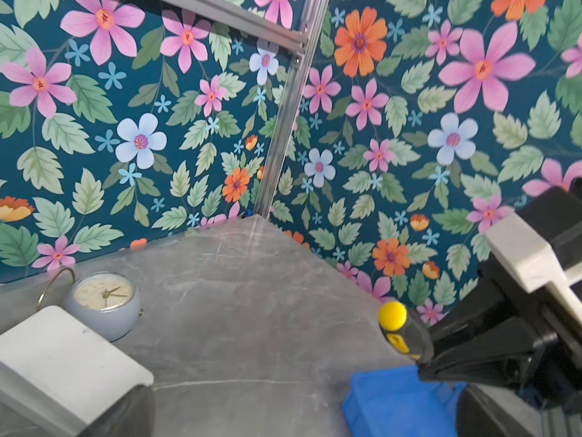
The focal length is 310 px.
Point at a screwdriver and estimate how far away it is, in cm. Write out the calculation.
Position in the image: (402, 327)
Edges: (392, 346), (420, 319)
Size in pixels = sqrt((420 - 392)^2 + (346 - 319)^2) = 39 px
Physical size: about 2.6 cm
Depth = focal length * physical size / size in pixels = 310 * 2.6 / 39 = 20.7 cm
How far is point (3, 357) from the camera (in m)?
0.287
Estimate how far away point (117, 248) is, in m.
0.569
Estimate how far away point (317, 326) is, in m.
0.557
